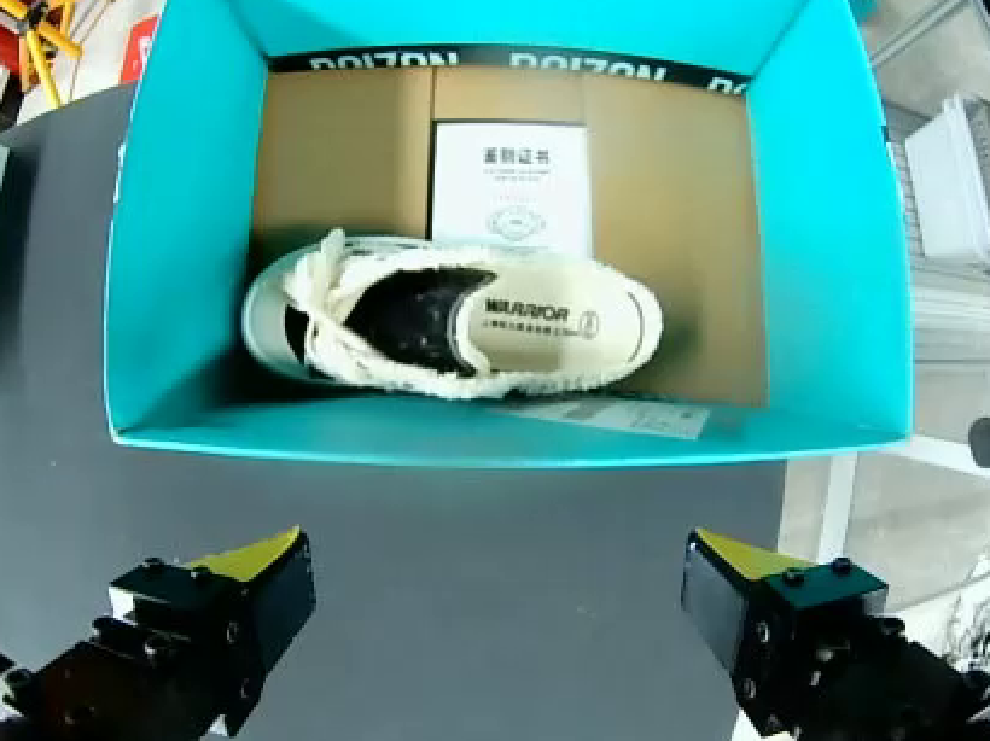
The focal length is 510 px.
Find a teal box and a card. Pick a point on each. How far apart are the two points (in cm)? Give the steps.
Teal box: at (184, 228), depth: about 25.3 cm
Card: at (505, 187), depth: about 34.5 cm
Offset in the image plane: about 19.6 cm
Depth offset = 34.5 - 25.3 = 9.2 cm
Distance = sqrt(offset in the image plane^2 + depth offset^2) = sqrt(19.6^2 + 9.2^2) = 21.7 cm
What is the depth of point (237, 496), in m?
0.347
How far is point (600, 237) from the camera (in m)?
0.343
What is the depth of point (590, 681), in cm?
35.2
